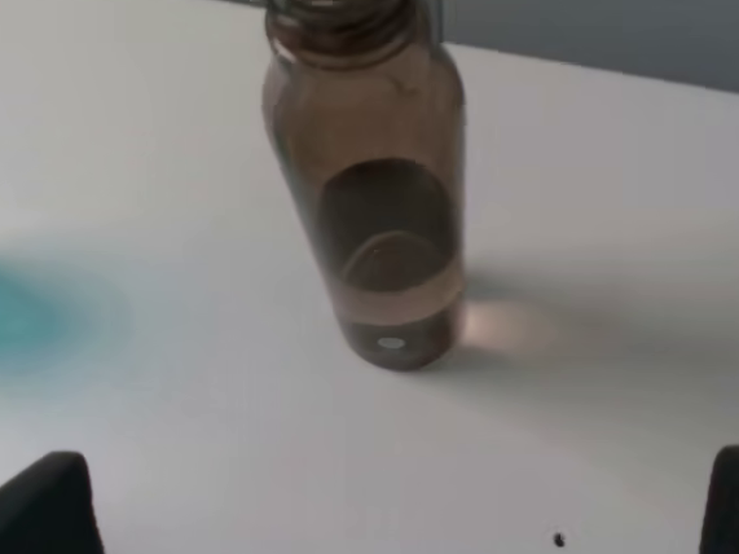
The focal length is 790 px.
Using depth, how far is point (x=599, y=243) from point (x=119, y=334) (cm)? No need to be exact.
That's roughly 26 cm.
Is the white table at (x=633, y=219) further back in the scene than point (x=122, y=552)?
yes
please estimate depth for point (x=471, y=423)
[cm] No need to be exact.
Depth: 38 cm.
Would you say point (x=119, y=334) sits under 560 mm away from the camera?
yes
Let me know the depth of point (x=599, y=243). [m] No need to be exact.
Around 0.42 m.
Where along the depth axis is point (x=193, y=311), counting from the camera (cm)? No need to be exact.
I'd estimate 42 cm.
